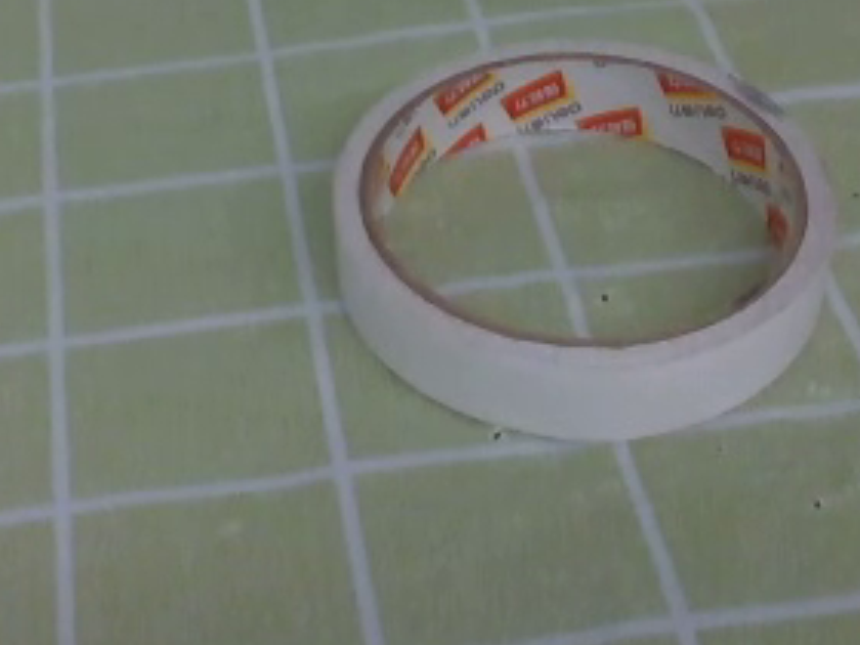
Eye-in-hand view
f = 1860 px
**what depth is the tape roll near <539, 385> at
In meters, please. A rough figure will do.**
0.35 m

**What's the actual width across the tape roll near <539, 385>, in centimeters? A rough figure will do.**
10 cm

